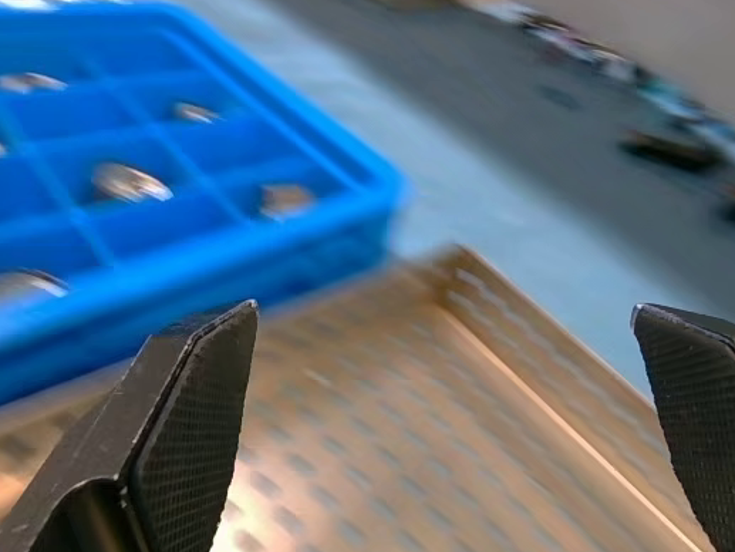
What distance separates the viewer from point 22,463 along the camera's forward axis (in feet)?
0.542

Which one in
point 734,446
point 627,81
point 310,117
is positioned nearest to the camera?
point 734,446

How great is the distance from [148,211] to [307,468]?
0.409 feet

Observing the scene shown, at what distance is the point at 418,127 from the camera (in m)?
0.464

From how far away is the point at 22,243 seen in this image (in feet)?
0.710

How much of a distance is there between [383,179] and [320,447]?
11.5 centimetres

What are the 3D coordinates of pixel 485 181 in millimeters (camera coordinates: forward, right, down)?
(418, 88, -71)

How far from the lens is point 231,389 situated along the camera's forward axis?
3.42 inches

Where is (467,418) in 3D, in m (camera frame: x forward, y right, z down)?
(0.245, 0.043, 0.063)

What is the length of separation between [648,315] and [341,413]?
157 millimetres

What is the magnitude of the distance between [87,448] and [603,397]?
22.8cm

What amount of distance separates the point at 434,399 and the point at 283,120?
0.167m

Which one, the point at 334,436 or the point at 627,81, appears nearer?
the point at 334,436

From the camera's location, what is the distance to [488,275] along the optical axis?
0.270 meters

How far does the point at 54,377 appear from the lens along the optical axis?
178 millimetres

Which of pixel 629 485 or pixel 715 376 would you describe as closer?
pixel 715 376

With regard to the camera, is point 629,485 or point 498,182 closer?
point 629,485

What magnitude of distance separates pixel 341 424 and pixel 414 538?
5.2 cm

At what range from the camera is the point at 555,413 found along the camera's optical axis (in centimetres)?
25.5

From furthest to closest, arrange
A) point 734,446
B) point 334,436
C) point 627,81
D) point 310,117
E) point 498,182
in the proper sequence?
1. point 627,81
2. point 498,182
3. point 310,117
4. point 334,436
5. point 734,446

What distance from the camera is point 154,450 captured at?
6.2 centimetres

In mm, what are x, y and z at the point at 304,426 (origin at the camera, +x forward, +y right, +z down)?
(225, -25, 60)

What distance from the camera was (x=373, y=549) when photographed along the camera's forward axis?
193 mm
